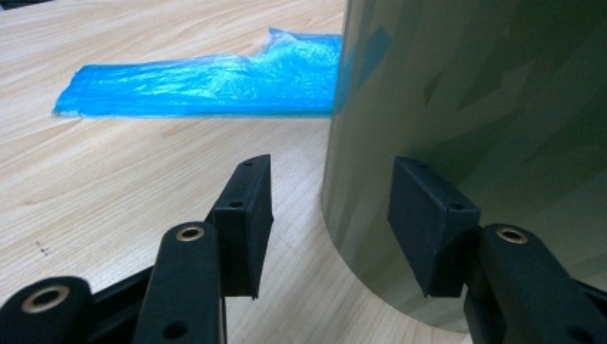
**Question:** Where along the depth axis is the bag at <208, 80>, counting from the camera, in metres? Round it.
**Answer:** 0.28 m

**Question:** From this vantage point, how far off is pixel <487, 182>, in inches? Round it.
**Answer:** 3 in

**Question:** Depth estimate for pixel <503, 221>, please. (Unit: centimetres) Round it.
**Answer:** 9 cm

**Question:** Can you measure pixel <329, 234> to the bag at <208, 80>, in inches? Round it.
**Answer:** 7 in

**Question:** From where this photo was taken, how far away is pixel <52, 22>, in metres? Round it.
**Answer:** 0.31 m

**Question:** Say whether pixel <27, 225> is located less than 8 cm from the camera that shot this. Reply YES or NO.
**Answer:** NO

